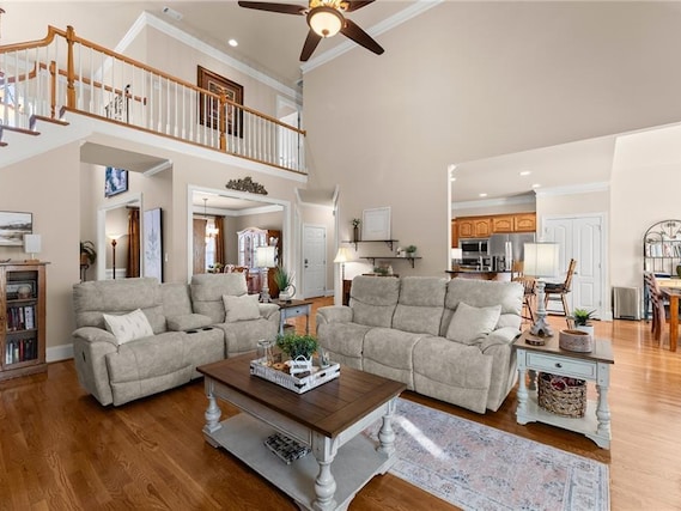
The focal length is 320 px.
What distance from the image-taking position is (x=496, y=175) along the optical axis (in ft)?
18.0

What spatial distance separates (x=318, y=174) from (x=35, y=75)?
4273mm

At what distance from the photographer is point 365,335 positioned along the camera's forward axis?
10.6ft

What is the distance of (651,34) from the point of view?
10.8ft

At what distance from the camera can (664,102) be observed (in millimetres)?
3254

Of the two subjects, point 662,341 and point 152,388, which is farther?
point 662,341

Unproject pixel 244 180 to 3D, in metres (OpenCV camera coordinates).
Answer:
(-1.69, -1.35, 5.84)

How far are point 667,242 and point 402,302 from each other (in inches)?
220

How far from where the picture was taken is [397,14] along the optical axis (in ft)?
17.8

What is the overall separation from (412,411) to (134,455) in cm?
196

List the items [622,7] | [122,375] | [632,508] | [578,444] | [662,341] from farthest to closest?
[662,341] > [622,7] > [122,375] > [578,444] > [632,508]

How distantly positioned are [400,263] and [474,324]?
2.80 m

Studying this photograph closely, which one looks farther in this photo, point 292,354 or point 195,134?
point 195,134

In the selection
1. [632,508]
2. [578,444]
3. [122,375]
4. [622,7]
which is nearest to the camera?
[632,508]

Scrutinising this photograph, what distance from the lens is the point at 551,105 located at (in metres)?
3.97

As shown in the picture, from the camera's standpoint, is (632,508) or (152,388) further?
(152,388)

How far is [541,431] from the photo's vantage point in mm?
2272

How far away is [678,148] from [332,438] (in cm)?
674

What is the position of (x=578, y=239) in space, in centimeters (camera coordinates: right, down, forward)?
(467, -30, 611)

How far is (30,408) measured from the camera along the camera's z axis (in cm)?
280

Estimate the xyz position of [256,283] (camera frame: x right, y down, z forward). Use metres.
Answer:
(-2.17, 0.72, 8.58)

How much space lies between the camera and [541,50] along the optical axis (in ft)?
13.3

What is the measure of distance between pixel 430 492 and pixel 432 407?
975 mm
